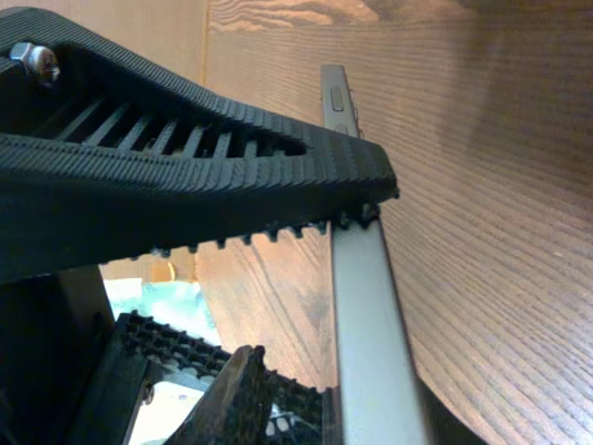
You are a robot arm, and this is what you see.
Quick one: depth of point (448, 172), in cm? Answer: Close to 19.5 cm.
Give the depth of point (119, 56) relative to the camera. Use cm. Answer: 7.6 cm.
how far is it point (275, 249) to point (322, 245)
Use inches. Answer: Roughly 4.1 in.
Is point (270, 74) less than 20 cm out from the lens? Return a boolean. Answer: False
